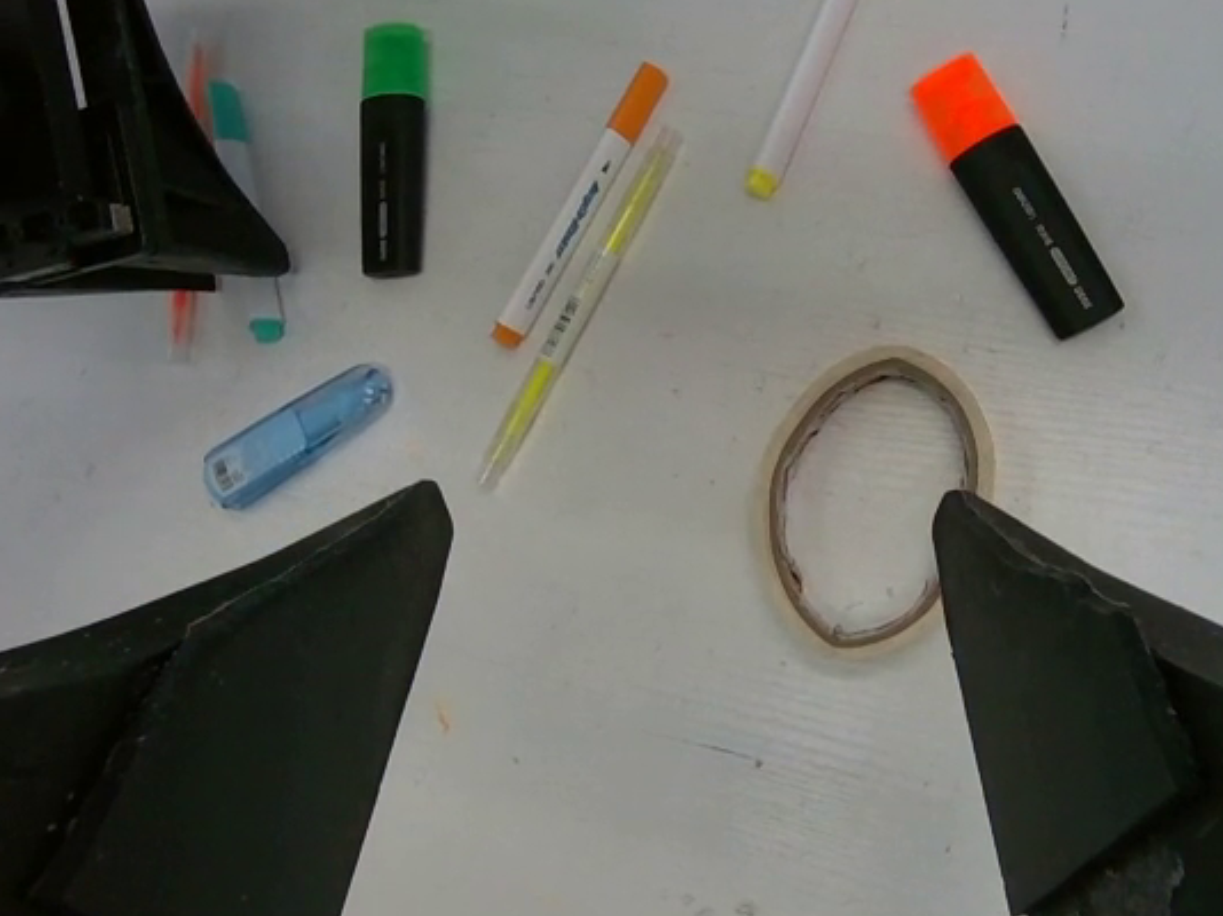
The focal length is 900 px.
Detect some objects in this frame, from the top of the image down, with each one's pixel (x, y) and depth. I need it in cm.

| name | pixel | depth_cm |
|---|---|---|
| green black highlighter | [395, 90] | 36.3 |
| white orange marker | [637, 104] | 34.8 |
| orange black highlighter | [992, 161] | 30.5 |
| beige masking tape roll | [901, 365] | 30.5 |

